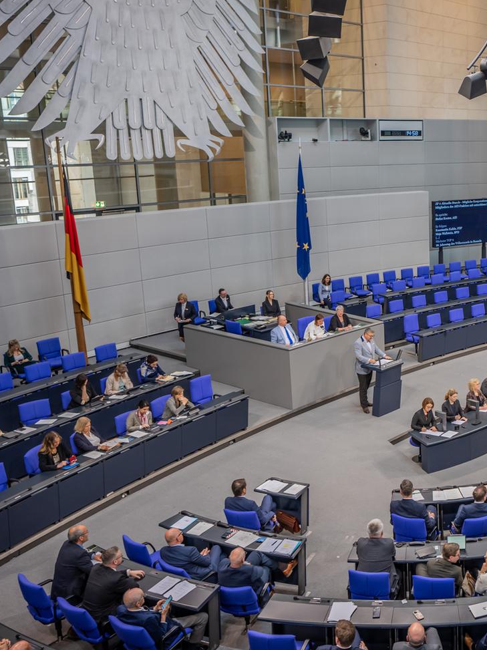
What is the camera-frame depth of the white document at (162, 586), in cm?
589.8
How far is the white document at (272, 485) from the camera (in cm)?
788.7
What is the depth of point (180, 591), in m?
5.852
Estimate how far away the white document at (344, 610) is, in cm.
552.3
